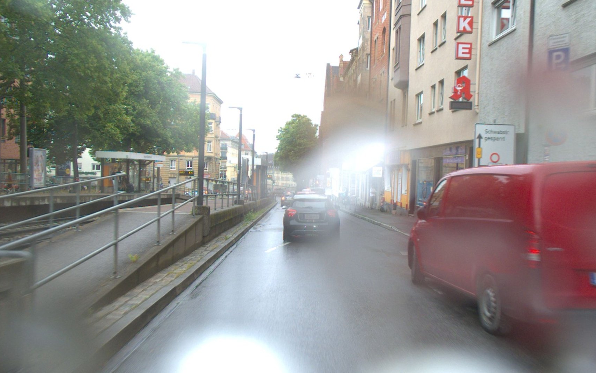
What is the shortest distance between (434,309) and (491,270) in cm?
105

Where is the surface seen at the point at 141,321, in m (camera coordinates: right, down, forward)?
(-1.66, 1.35, 5.97)

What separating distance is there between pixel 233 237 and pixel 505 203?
11055 millimetres

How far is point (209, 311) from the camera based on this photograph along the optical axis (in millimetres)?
6945

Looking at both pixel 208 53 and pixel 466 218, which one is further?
pixel 208 53

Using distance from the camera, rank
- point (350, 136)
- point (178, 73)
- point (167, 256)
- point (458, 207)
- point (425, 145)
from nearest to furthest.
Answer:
point (458, 207) < point (167, 256) < point (425, 145) < point (350, 136) < point (178, 73)

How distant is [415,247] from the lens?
394 inches

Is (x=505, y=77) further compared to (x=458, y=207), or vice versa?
(x=505, y=77)

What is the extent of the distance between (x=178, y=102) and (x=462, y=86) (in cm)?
5214

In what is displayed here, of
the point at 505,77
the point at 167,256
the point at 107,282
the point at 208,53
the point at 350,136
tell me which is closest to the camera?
the point at 107,282

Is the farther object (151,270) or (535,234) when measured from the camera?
(151,270)

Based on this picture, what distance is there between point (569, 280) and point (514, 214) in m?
0.83

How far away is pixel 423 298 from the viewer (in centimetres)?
788

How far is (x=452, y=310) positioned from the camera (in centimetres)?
733

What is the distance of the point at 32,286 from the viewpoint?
13.3 ft

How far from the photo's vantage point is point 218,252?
41.0 feet

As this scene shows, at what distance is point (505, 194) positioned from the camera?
20.1 ft

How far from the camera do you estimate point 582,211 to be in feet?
17.6

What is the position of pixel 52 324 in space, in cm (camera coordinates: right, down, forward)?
(-227, 122, 522)

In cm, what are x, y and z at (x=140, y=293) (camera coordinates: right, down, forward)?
(-200, 130, 718)

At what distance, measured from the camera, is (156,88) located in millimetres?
62626

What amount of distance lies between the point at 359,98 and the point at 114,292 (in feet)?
153

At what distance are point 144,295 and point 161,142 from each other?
191ft
